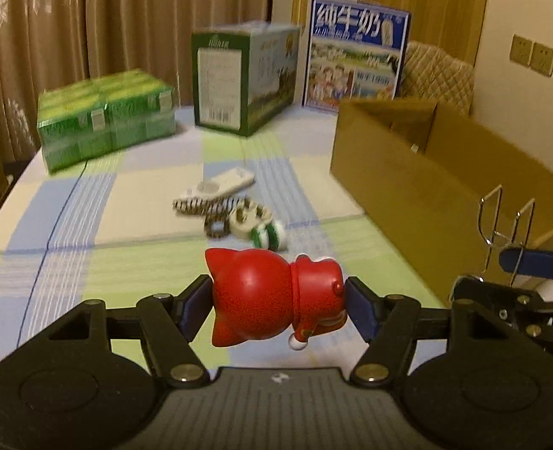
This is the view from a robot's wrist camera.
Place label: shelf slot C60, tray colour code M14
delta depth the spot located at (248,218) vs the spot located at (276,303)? 0.25 metres.
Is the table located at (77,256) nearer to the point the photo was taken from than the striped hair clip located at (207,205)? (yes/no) Yes.
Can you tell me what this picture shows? A black gripper is around a shiny red object above a light-coloured table, with green boxes, a blue and white package, a brown box and some small items further back.
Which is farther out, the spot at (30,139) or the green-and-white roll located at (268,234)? The spot at (30,139).
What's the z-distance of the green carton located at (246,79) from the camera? 0.52 metres.
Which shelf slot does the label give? The label gives shelf slot C60.
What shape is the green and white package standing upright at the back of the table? a rectangular box
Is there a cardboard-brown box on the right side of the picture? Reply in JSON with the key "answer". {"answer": "yes"}
